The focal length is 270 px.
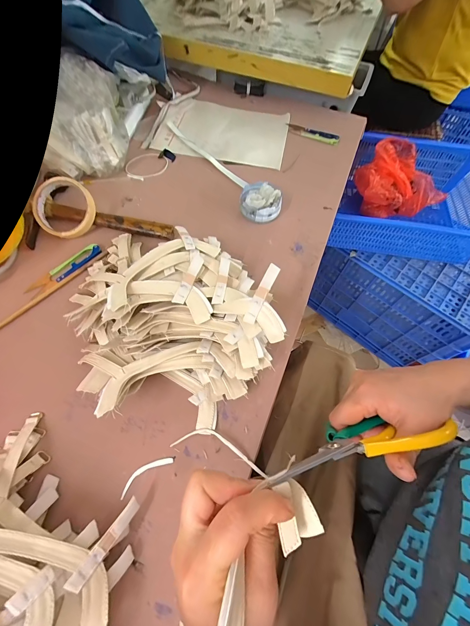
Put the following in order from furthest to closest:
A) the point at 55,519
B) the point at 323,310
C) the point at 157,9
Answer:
the point at 323,310 > the point at 157,9 > the point at 55,519

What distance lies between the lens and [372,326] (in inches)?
40.17

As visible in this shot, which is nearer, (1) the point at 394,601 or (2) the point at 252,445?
(1) the point at 394,601

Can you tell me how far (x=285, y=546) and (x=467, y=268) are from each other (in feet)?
3.330

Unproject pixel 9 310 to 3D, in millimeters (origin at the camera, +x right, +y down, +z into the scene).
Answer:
(-312, -3, 380)

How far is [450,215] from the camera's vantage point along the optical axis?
917 mm

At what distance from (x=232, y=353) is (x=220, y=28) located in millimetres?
742

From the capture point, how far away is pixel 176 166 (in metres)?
0.532

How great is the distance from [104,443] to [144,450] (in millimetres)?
46

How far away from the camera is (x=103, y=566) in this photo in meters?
0.245

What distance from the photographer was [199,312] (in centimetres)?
32.7

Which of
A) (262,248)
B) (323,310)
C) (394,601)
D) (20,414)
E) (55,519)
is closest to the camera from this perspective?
(394,601)

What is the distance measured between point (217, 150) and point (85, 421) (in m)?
0.531

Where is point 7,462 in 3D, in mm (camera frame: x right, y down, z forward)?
(-232, 153, 279)

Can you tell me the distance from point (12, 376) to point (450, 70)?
3.932 ft

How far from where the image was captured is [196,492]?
185 millimetres

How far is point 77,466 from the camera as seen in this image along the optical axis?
302 millimetres

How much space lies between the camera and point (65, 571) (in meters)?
0.229

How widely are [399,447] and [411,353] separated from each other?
91.1 cm

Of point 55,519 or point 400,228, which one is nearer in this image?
point 55,519

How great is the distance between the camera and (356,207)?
969 mm

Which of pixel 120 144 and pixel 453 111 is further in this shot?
pixel 453 111

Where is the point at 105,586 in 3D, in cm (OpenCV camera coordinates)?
(-11.2, 23.7, 23.7)
